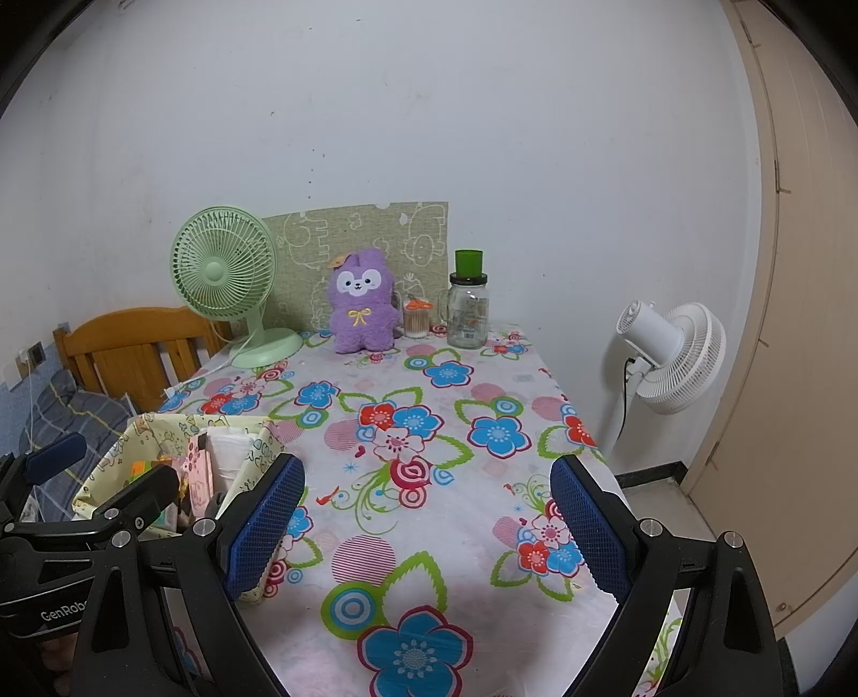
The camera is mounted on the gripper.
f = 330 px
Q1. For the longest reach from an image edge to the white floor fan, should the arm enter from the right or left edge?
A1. Left.

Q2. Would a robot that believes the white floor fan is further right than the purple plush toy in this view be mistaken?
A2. No.

